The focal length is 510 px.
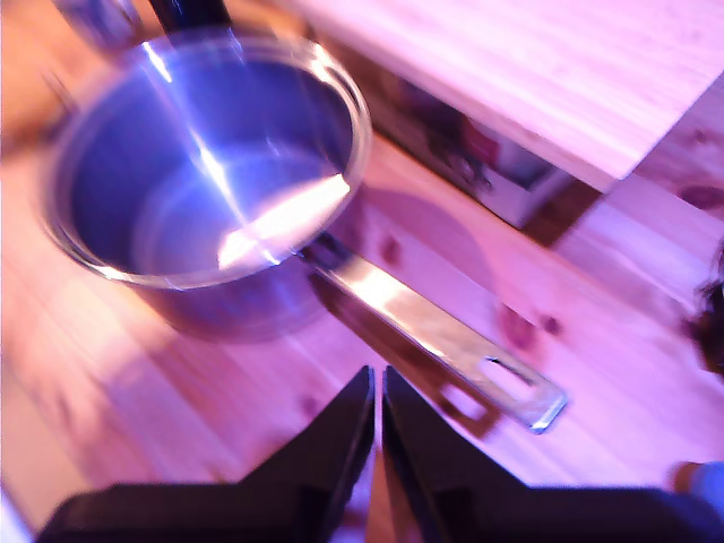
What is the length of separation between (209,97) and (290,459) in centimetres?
44.5

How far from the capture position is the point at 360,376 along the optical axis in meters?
0.12

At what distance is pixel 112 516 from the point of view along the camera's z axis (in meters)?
0.05

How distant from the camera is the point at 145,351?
43.7cm

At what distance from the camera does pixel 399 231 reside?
469 mm

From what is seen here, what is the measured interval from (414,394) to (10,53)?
771mm

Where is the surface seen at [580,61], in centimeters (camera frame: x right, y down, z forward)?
(14.9, -14.8, 36.4)

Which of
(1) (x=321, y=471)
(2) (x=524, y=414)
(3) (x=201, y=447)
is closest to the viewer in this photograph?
(1) (x=321, y=471)

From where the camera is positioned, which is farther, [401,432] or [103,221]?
[103,221]

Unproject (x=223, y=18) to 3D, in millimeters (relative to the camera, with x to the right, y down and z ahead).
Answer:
(-174, -304, 621)

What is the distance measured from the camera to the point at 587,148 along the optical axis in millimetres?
326

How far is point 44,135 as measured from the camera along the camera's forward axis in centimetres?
57.2

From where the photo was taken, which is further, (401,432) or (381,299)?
(381,299)

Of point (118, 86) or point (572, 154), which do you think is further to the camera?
point (118, 86)

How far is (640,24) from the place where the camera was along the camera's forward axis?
1.234 ft

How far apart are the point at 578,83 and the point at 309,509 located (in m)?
0.37

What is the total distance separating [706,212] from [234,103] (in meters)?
0.43

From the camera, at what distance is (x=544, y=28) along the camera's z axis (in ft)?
1.26

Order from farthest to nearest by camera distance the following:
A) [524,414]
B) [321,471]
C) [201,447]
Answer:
[201,447], [524,414], [321,471]

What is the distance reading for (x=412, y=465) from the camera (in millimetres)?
85

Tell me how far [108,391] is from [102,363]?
2.7 centimetres

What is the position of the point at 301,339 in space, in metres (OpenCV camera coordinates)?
(-0.056, 0.057, 0.427)

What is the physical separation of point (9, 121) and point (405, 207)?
1.542ft
